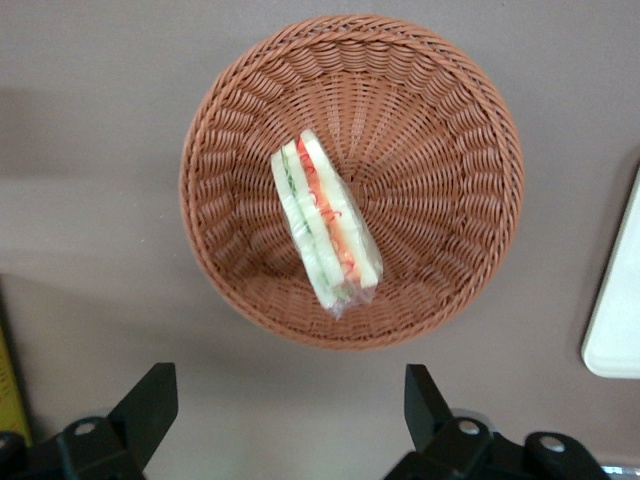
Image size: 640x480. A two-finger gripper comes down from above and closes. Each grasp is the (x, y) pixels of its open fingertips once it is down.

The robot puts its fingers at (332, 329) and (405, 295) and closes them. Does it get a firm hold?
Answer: No

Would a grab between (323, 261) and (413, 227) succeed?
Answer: No

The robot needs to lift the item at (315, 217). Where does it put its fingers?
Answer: [[303, 280], [381, 245]]

